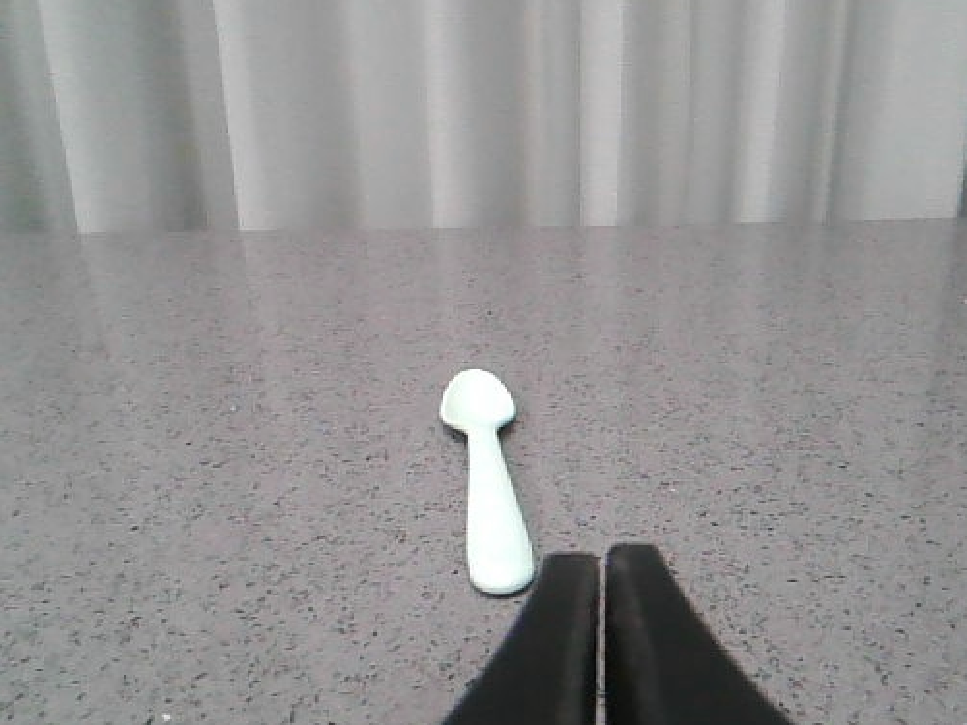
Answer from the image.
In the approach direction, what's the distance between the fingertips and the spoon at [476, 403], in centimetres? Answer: 28.9 centimetres
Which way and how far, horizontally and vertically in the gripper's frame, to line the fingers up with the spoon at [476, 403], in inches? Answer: Left 1.8 inches / down 3.8 inches
